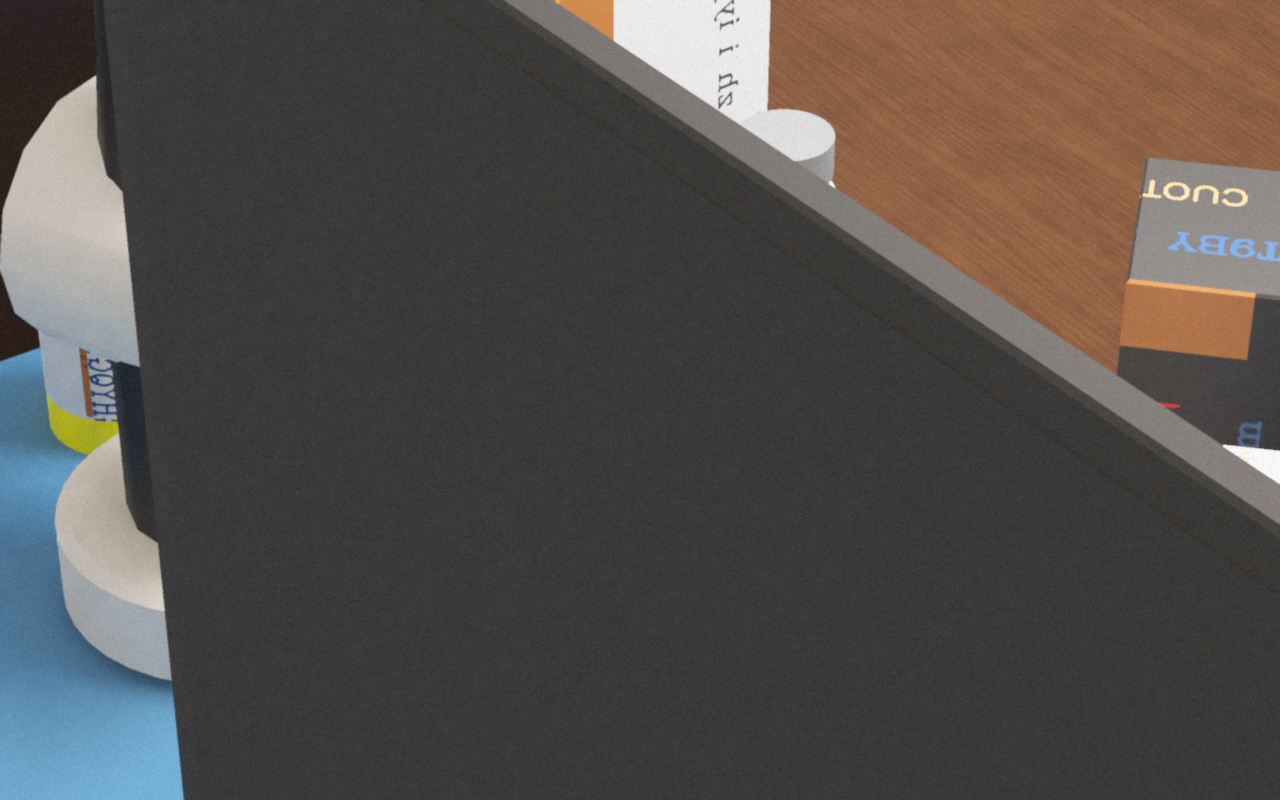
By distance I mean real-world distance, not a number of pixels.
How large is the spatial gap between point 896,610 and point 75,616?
604mm

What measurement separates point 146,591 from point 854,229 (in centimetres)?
58.9

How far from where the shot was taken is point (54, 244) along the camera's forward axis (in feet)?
3.253

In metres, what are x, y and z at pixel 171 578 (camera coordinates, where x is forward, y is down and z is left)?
(0.721, 0.037, 0.098)

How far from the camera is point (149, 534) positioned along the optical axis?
1.051 m

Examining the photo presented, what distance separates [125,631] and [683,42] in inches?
10.20

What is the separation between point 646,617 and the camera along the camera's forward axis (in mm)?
559

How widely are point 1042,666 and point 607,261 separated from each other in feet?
0.328

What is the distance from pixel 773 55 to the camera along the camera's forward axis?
9.972ft

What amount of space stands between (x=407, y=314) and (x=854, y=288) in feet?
0.431

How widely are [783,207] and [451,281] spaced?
10.1cm

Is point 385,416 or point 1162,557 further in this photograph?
point 385,416

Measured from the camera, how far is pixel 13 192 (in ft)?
3.271

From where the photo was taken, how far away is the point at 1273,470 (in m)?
0.821

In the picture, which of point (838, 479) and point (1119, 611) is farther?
point (838, 479)

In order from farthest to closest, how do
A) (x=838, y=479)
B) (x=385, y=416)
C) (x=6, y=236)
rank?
(x=6, y=236) > (x=385, y=416) > (x=838, y=479)

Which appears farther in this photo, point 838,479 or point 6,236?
point 6,236

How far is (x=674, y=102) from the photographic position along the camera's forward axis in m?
0.503

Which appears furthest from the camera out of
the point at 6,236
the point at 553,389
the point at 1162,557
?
the point at 6,236

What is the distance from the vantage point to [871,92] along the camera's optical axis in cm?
298.8

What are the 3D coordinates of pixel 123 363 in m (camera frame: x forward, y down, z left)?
(1.017, -0.011, 0.152)

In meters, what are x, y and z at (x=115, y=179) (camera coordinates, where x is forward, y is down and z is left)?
(0.982, -0.063, 0.149)

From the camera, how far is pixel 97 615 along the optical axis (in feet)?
3.436
